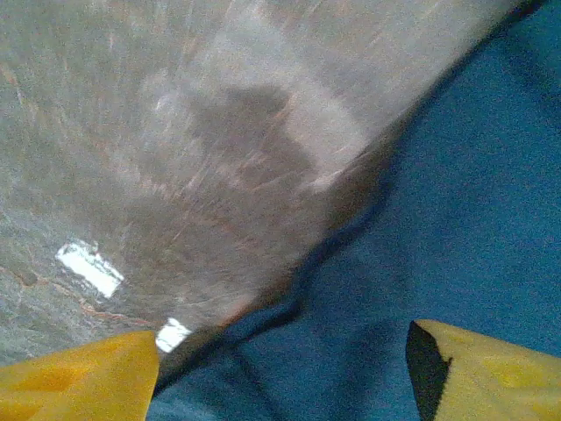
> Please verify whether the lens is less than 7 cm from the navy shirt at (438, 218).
no
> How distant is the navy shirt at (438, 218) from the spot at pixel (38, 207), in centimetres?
12.6 cm
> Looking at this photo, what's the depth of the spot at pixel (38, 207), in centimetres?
10.4 cm
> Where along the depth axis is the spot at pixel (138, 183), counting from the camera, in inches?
4.1 in
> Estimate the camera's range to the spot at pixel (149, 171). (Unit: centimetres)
10.4 cm
